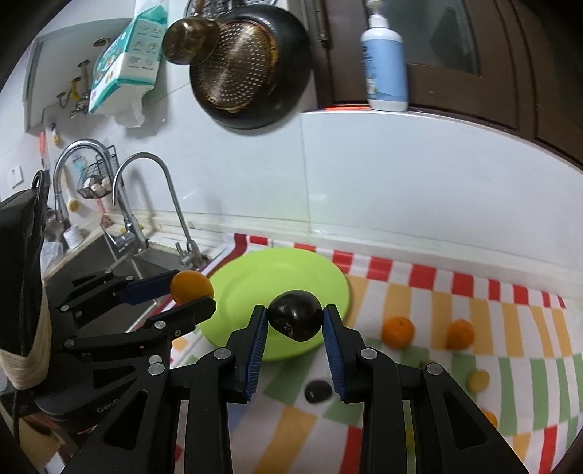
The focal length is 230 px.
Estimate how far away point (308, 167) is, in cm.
33.4
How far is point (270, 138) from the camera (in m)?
0.327
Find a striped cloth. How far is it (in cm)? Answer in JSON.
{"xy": [474, 292], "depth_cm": 27.3}
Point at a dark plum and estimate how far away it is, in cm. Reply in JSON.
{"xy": [296, 315], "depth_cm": 11.1}
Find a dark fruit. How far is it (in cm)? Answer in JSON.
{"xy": [318, 391], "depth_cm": 18.7}
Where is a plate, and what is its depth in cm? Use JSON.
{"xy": [255, 277], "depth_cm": 36.3}
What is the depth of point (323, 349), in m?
0.248
